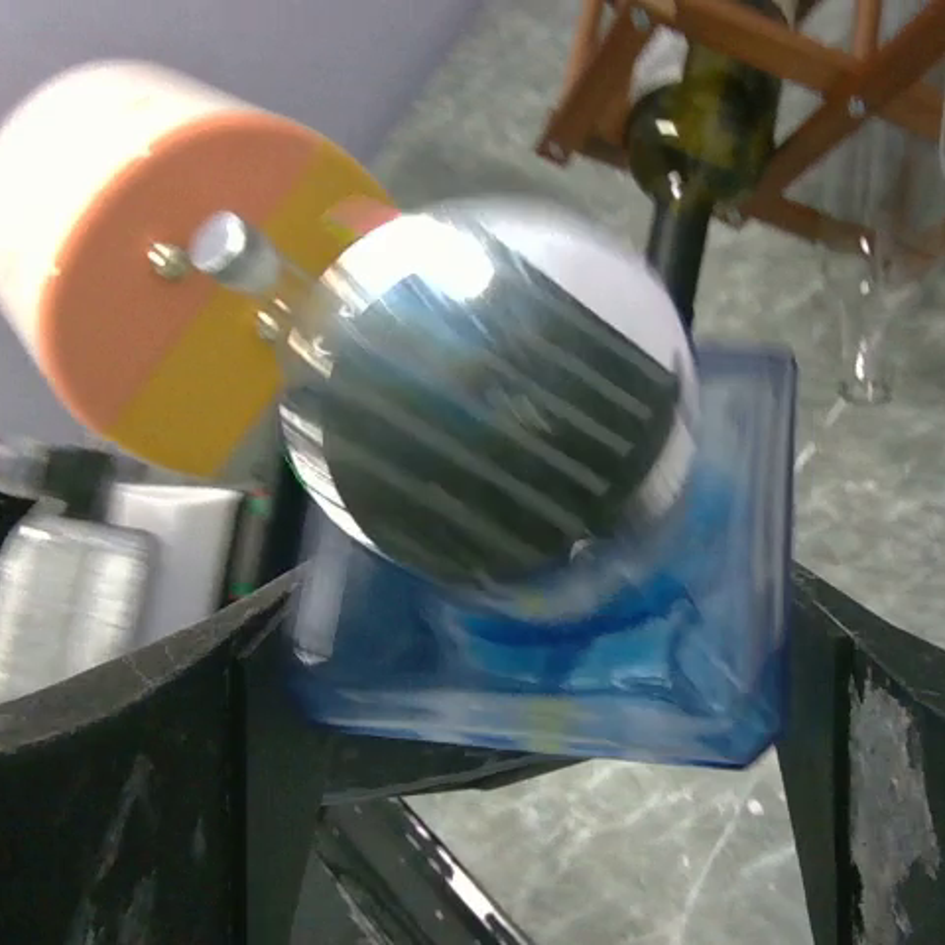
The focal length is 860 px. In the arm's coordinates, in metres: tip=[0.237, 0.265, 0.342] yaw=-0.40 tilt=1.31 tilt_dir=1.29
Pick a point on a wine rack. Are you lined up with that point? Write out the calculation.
Wine rack: at (879, 83)
Going straight down, the gripper lands at: (854, 754)
Offset right in the image ≈ 0.068 m
Offset up in the image ≈ 0.259 m
Image right, in the arm's axes = (cos(yaw), sin(yaw)) = (cos(-0.40), sin(-0.40)) = (0.921, -0.389)
Image up, in the arm's axes = (-sin(yaw), cos(yaw)) = (0.389, 0.921)
Move = offset right × image right + offset up × image up = 0.068 × (0.921, -0.389) + 0.259 × (0.389, 0.921) = (0.163, 0.212) m
Target = tip + move = (0.237, 0.265) + (0.163, 0.212) = (0.400, 0.477) m
Distance to move = √(0.163² + 0.212²) = 0.267 m
Lined up (within 0.02 m)? 0.267 ≥ 0.02, so no
